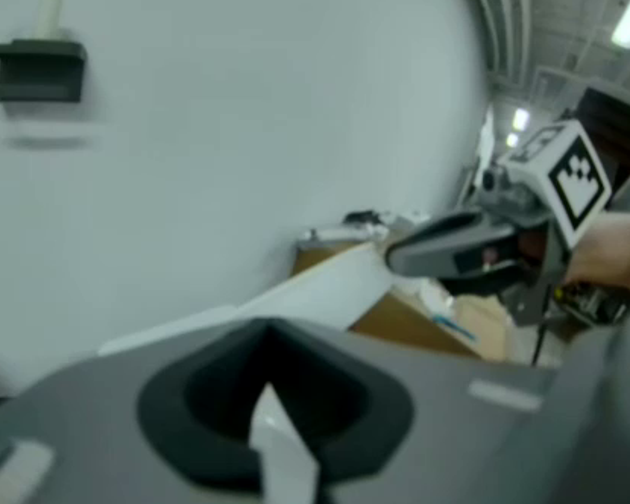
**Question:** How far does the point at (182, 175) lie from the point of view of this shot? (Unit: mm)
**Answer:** around 449 mm

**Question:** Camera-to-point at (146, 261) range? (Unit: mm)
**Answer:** around 495 mm

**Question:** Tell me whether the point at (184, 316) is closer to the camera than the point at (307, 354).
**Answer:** no

